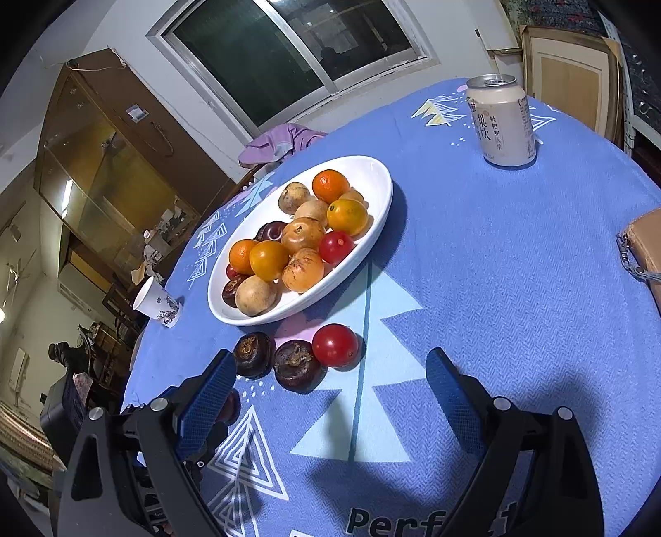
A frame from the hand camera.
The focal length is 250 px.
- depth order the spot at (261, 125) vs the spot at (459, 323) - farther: spot at (261, 125)
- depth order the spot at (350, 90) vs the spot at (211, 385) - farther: spot at (350, 90)
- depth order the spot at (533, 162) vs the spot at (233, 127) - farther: spot at (233, 127)
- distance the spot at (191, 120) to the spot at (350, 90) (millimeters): 923
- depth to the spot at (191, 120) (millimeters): 1092
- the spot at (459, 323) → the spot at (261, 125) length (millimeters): 1590
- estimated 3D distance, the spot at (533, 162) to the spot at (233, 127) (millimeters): 1503
